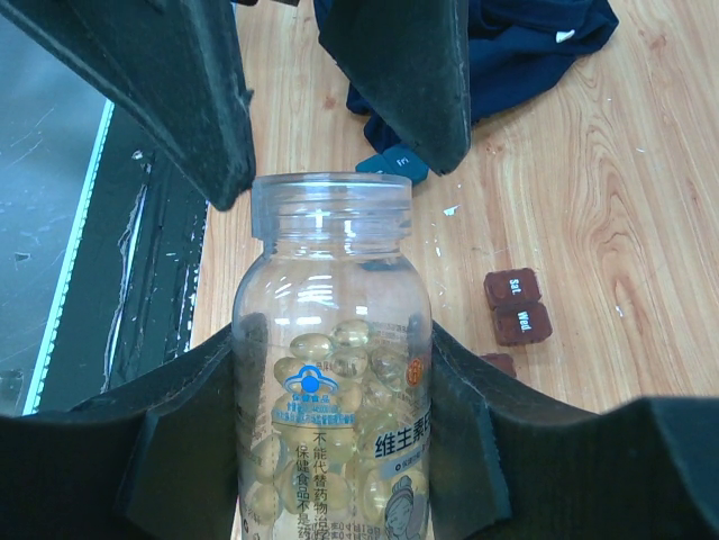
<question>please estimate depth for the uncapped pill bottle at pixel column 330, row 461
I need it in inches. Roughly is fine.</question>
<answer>Approx. 4 inches</answer>
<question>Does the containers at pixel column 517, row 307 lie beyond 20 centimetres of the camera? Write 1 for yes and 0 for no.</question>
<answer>1</answer>
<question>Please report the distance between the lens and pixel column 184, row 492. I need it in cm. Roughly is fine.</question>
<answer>Approx. 8 centimetres</answer>
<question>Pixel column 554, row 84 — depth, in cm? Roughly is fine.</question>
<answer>Approx. 43 centimetres</answer>
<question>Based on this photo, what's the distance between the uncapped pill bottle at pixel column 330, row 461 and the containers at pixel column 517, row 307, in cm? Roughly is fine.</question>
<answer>Approx. 27 centimetres</answer>
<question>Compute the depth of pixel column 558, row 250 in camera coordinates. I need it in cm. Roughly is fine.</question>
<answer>Approx. 37 centimetres</answer>
